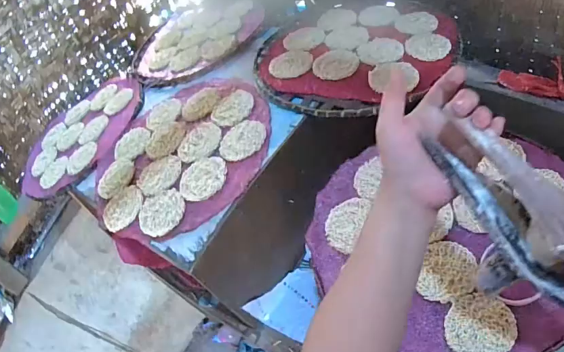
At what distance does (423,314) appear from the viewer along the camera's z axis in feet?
1.42

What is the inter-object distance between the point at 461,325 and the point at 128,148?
2.114 ft

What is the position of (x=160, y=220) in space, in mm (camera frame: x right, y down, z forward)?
(-188, 61, 615)

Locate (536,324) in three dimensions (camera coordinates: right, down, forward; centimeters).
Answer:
(27.1, 16.2, 37.0)

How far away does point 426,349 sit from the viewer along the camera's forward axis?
1.335 ft

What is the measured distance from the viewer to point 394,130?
335 millimetres

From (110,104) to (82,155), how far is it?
0.520ft

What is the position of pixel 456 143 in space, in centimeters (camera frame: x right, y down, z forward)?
(14.6, -3.0, 33.0)

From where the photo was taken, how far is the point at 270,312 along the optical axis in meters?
0.72

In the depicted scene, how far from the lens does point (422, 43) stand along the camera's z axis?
684 millimetres

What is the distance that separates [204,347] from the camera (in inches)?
60.92

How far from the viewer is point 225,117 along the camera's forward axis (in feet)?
2.36

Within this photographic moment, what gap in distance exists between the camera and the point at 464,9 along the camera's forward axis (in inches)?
30.34

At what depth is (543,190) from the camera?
0.27 metres
